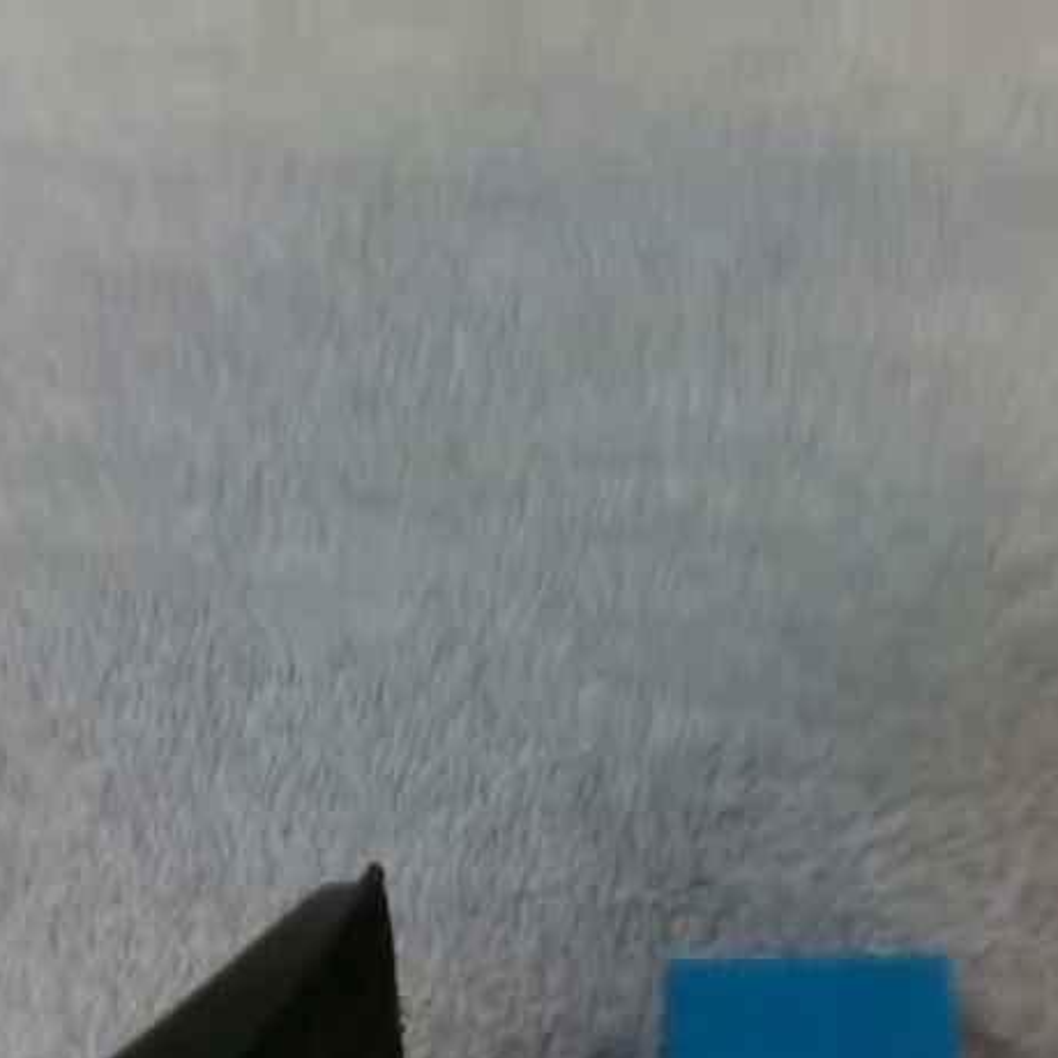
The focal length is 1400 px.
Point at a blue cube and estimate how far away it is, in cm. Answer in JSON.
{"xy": [810, 1029], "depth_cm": 18.3}
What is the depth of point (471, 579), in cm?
26.2
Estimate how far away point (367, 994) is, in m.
0.104
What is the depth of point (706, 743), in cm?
24.4
